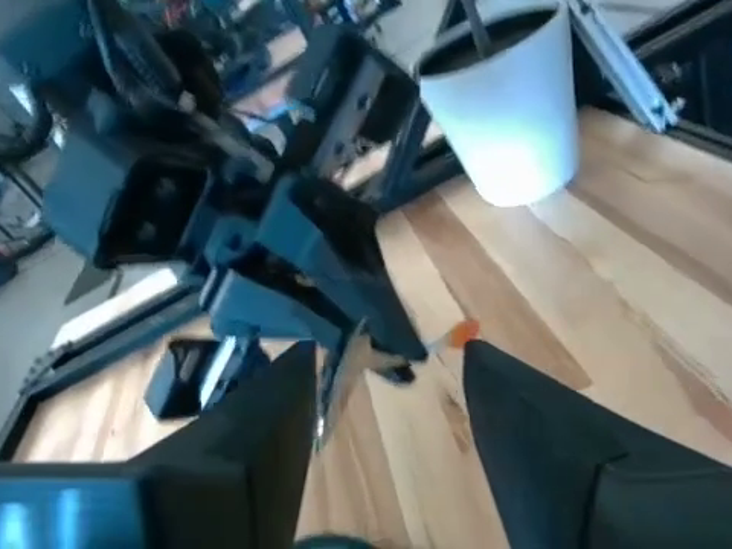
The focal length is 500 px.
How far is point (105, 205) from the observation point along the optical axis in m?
0.17

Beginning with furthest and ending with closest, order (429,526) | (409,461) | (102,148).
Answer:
(409,461)
(429,526)
(102,148)

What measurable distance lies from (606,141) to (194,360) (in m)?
0.42

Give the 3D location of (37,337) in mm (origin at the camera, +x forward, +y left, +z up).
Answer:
(3053, 2092, -403)

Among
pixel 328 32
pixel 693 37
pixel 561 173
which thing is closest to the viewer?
pixel 328 32

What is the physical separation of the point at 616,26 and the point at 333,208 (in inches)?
16.30

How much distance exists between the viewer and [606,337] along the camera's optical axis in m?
0.31

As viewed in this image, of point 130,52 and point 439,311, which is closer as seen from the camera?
point 130,52

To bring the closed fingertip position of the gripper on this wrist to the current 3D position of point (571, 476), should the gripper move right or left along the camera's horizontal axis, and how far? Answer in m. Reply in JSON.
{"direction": "right", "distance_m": 0.020}

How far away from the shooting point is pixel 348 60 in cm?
19.4

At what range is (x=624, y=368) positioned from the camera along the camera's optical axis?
0.940 ft

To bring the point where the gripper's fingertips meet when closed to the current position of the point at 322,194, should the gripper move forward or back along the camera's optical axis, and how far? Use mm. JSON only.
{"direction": "forward", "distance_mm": 87}

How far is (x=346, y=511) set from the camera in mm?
296

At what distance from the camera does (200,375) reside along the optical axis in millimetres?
228

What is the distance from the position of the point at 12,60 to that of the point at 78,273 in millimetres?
4046

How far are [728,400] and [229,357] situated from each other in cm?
24.7

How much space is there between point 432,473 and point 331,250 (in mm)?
175

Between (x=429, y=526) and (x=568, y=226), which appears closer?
(x=429, y=526)

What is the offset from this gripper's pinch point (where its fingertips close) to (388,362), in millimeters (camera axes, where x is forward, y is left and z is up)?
(68, -1, -11)

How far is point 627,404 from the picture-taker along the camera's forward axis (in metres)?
0.27

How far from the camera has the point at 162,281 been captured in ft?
2.15

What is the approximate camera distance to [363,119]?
0.21m

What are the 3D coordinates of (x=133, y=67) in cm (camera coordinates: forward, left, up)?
(20.5, 9.8, 8.7)

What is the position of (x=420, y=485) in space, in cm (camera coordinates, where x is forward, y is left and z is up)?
(28.8, -3.2, -12.4)

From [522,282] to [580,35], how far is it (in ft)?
0.83

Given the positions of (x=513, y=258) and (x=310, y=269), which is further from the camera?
(x=513, y=258)

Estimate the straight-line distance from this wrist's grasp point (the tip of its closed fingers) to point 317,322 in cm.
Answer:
7.9
